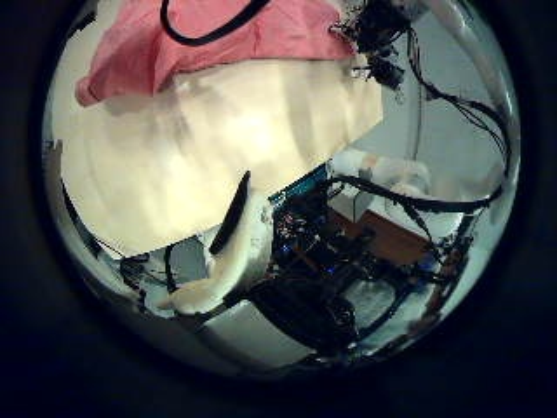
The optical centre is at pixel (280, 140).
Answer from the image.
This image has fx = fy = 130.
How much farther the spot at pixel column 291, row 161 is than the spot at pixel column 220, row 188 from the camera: 0.074 m.
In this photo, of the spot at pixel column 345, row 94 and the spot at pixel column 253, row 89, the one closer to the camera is the spot at pixel column 253, row 89.
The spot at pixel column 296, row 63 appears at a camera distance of 0.273 m.
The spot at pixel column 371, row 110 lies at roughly 0.475 m from the camera.
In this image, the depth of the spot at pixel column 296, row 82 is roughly 0.283 m.
